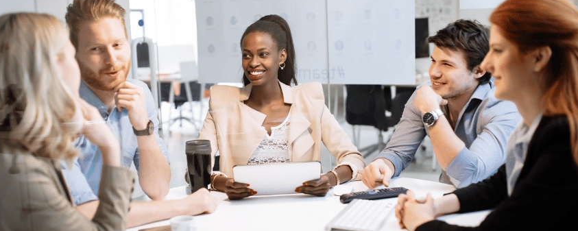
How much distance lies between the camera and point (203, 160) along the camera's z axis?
1.78 metres

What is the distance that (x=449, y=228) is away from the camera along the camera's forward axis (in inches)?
47.4

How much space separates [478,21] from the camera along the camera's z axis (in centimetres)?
235

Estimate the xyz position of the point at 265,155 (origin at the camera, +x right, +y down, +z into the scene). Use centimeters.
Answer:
(-10, 17, 219)

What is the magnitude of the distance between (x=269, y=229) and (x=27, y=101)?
710 mm

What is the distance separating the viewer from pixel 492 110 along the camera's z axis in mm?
1999

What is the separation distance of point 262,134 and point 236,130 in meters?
0.12

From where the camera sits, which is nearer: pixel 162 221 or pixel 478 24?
pixel 162 221

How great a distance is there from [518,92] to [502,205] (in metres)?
0.27

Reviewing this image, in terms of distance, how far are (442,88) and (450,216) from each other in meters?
0.77

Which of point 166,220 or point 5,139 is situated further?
point 166,220

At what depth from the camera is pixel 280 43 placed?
2295 millimetres

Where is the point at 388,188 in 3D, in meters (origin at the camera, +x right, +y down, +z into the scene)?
(0.34, 0.25, 1.76)

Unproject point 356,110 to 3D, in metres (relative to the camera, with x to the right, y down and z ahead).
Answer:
(0.45, -0.03, 3.48)

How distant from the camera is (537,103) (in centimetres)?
116

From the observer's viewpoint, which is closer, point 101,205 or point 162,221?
point 101,205

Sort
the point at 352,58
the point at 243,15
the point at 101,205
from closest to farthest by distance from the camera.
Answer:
the point at 101,205 → the point at 243,15 → the point at 352,58

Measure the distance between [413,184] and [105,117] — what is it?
112cm

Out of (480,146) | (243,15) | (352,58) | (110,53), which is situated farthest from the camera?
(352,58)

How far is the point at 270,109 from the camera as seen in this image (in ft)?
7.39

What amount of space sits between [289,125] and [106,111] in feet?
3.01

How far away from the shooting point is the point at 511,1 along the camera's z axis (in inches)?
45.5

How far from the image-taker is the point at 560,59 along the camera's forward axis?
111 cm
